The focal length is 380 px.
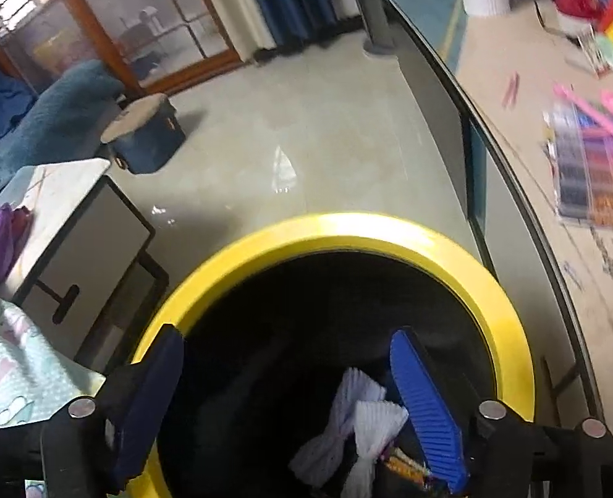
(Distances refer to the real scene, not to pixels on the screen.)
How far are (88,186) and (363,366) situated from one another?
0.699 meters

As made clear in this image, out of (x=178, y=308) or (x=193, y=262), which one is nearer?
(x=178, y=308)

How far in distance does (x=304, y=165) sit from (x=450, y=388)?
1162 mm

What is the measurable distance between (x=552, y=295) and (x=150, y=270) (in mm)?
997

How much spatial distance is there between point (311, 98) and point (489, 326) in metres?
1.430

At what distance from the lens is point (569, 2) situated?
1.408ft

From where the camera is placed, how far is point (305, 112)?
1.411 metres

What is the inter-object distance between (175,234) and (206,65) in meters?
1.323

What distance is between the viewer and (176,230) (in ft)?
4.010

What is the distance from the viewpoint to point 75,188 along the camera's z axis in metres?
0.757

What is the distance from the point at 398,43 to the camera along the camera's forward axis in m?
0.912

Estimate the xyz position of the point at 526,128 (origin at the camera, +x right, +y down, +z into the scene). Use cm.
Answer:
(26.6, -14.1, 38.4)

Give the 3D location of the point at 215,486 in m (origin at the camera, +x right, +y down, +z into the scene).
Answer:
(-0.071, 0.193, 0.256)

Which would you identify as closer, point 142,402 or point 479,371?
point 142,402

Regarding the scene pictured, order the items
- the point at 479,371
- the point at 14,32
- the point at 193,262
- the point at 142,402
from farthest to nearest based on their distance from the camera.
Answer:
the point at 14,32
the point at 193,262
the point at 479,371
the point at 142,402

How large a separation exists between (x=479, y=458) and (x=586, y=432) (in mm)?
32

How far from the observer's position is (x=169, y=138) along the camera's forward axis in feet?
4.982

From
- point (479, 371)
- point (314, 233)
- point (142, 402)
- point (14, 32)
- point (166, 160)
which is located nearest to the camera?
point (142, 402)

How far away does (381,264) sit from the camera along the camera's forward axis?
278mm

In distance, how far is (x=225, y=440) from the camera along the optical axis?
0.992 ft

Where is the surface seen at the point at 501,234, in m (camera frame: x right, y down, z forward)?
(0.281, -0.019, 0.494)

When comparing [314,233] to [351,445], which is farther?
[351,445]

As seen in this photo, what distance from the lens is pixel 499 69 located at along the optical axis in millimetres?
470
